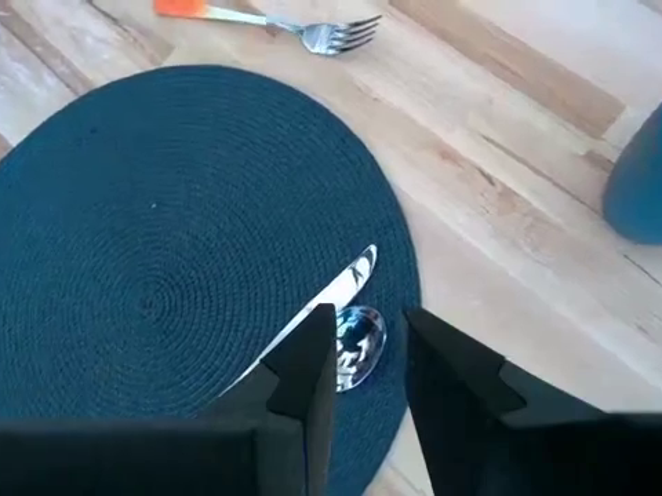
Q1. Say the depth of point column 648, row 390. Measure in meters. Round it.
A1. 0.25 meters

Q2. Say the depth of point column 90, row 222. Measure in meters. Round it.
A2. 0.35 meters

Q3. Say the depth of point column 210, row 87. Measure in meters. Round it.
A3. 0.35 meters

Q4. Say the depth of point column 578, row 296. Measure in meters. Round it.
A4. 0.27 meters

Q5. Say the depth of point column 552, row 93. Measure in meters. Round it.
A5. 0.30 meters

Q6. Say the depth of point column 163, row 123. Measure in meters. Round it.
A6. 0.35 meters

